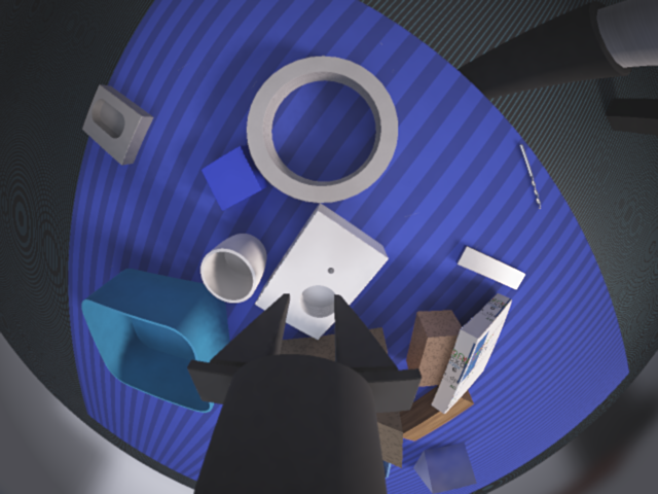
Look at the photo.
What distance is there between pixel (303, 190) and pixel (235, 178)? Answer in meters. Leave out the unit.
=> 0.050
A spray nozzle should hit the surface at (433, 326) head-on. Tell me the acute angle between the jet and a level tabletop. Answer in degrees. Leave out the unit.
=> 0
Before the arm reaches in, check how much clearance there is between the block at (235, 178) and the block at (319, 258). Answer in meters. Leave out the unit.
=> 0.040
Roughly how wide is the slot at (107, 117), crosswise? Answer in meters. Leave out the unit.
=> 0.023
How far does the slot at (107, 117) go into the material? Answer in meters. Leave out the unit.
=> 0.012
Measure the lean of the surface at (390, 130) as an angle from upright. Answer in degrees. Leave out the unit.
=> 90
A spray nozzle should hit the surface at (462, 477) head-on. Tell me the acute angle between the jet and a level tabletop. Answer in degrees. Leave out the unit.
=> 0
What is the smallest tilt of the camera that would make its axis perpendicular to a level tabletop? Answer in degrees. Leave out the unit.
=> 21
